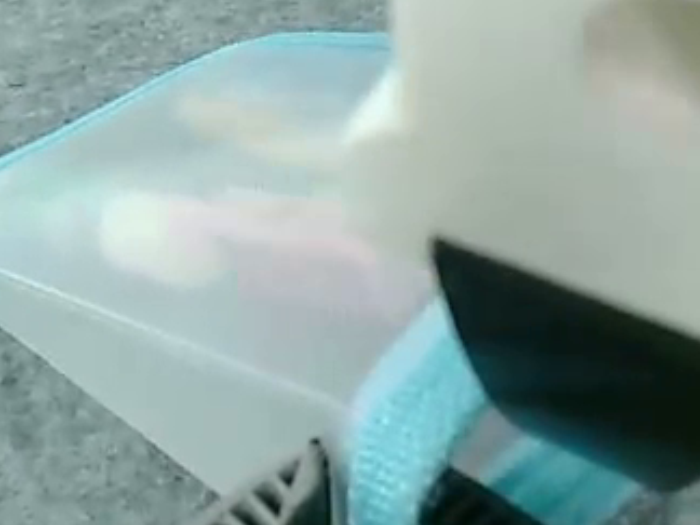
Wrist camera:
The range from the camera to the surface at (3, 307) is 26.1 centimeters.
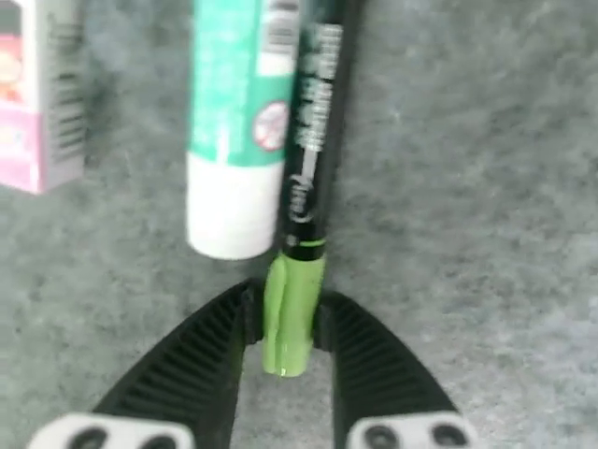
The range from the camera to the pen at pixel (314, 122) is 9.6 centimeters.
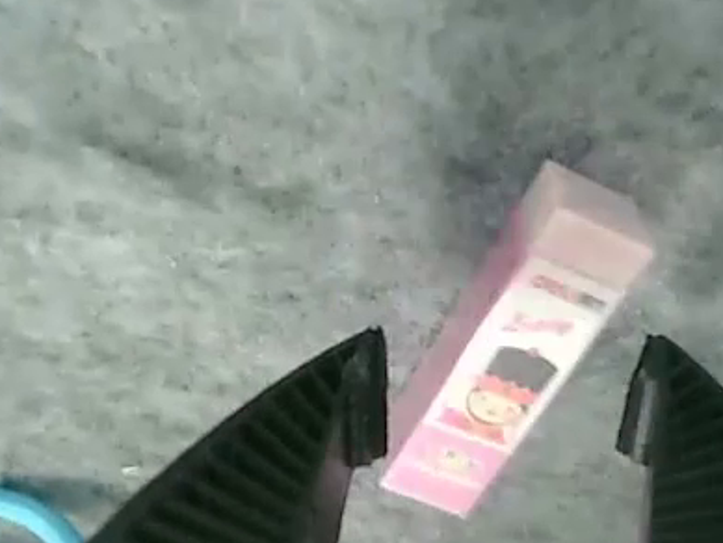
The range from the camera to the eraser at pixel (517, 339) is 12.2 centimeters.
